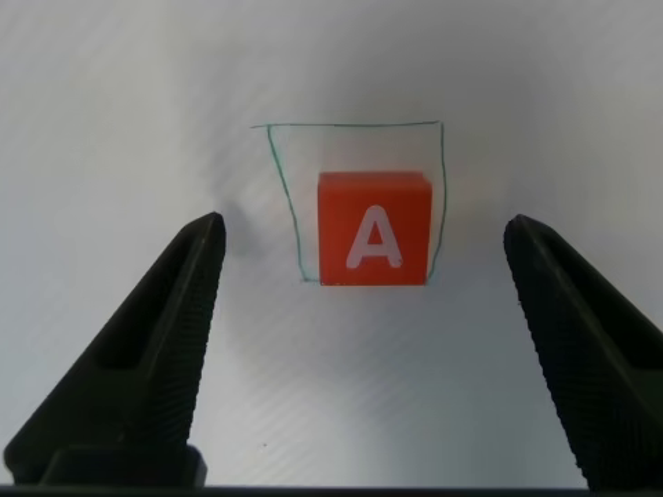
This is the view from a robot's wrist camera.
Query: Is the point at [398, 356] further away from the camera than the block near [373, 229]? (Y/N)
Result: Y.
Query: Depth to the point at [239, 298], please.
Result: About 14.3 centimeters.
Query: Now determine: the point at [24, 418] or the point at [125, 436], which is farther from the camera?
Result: The point at [24, 418].
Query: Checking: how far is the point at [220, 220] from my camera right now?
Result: About 12.5 centimeters.
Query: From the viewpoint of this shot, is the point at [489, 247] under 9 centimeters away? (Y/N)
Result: N.
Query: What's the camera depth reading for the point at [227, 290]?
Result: About 14.2 centimeters.
